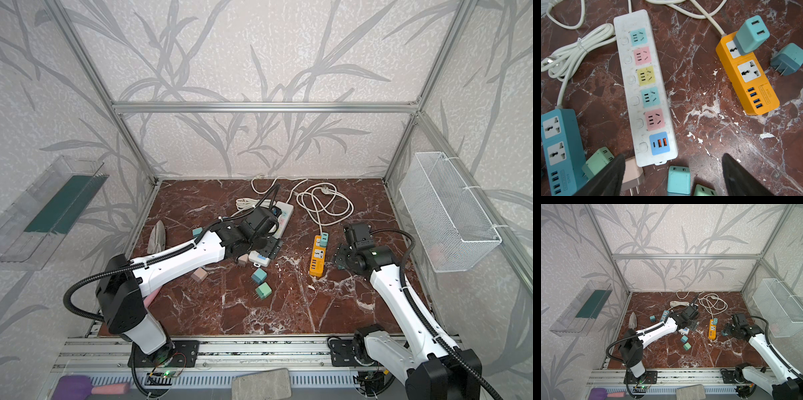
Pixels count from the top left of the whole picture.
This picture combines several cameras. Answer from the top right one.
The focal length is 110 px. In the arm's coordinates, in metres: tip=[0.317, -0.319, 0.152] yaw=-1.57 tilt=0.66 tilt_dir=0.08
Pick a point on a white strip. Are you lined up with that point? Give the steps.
White strip: at (644, 85)
Going straight down, the gripper lands at: (677, 136)
Error right in the picture ≈ -0.064 m
Error up in the picture ≈ 0.098 m
Picture right, in the arm's axes = (cos(yaw), sin(yaw)) = (cos(-1.57), sin(-1.57)) = (0.001, -1.000)
Picture up, in the arm's axes = (-sin(yaw), cos(yaw)) = (1.000, 0.001)
Move = error right · picture right + error up · picture up = -0.064 · (0.001, -1.000) + 0.098 · (1.000, 0.001) = (0.098, 0.064) m
Goal = tip + move = (0.317, -0.319) + (0.098, 0.064) = (0.415, -0.255) m
Distance to move = √(0.098² + 0.064²) = 0.117 m
Lined up (within 0.02 m)? 0.117 ≥ 0.02, so no
